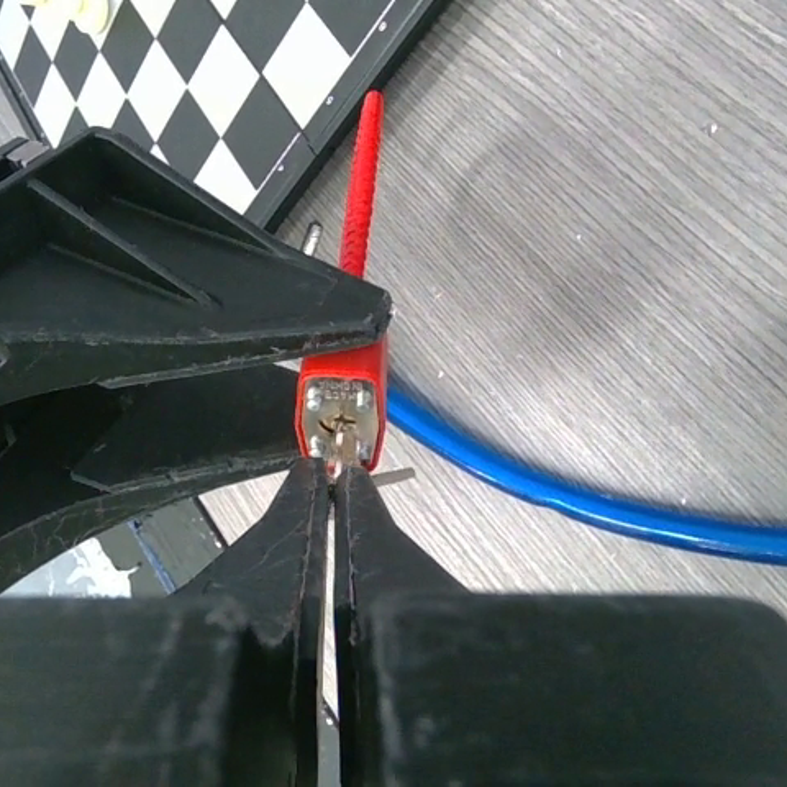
Query: Robot, how far are your fingertips from the chessboard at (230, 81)? (Unit: inches)
Result: About 9.5 in from the chessboard.
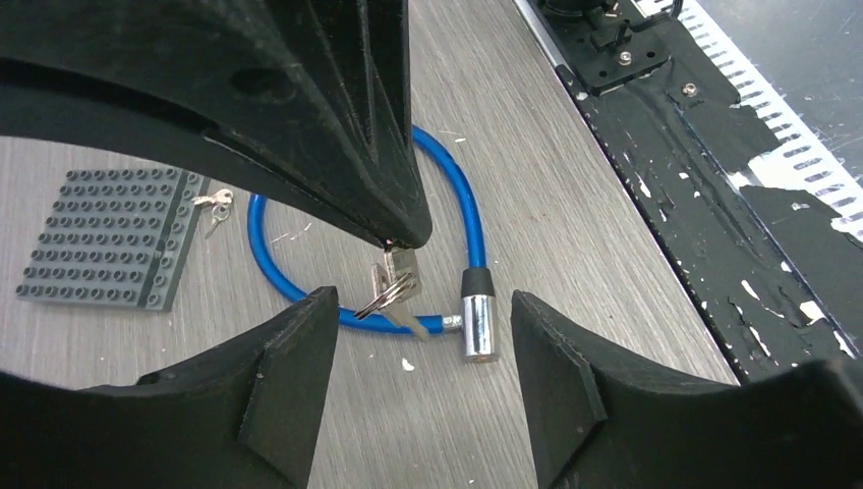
Query: Robot, how far are your fingertips from the dark grey studded plate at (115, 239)? (Unit: inches)
Result: About 13.9 in from the dark grey studded plate.
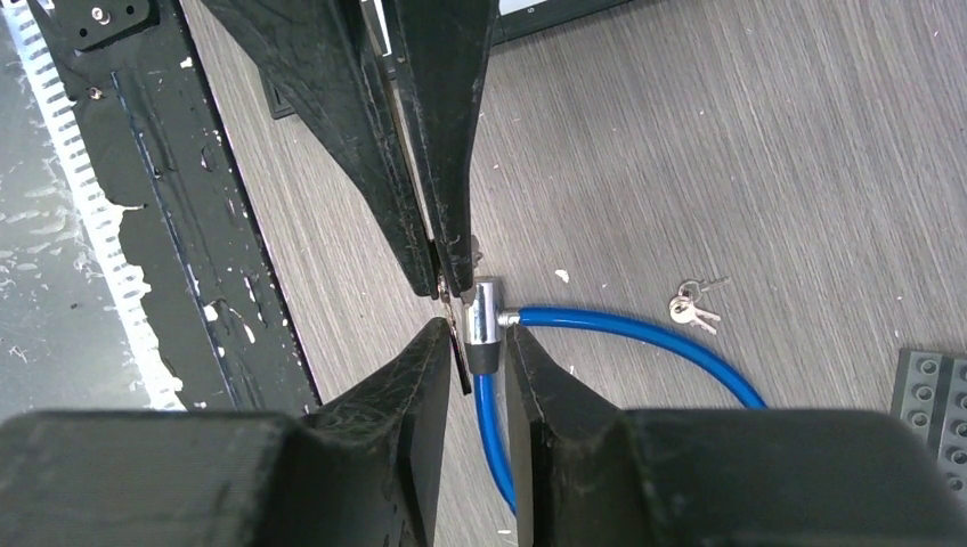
Query: Robot, how far are your fingertips from the small silver key at (690, 313)? (Unit: inches)
Result: About 8.3 in from the small silver key at (690, 313).
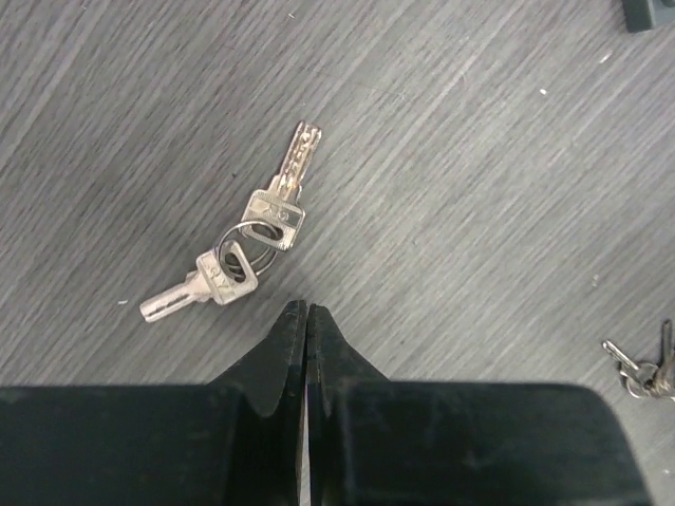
Query: Robot, how far are your fingertips from the key at (208, 284)? (Unit: inches)
Result: About 1.3 in from the key at (208, 284).
